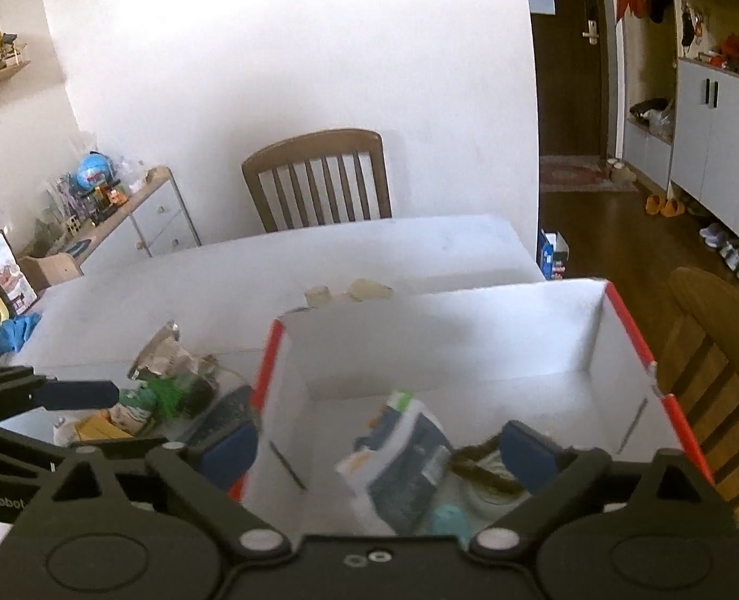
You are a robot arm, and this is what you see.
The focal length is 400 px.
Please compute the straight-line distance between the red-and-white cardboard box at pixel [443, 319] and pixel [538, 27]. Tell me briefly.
Looks like 279.1cm.

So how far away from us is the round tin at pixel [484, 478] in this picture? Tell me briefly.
26.5cm from the camera.

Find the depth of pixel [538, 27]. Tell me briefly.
It's 208.2cm away.

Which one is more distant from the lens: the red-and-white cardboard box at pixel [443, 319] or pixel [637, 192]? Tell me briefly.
Pixel [637, 192] sits farther back.

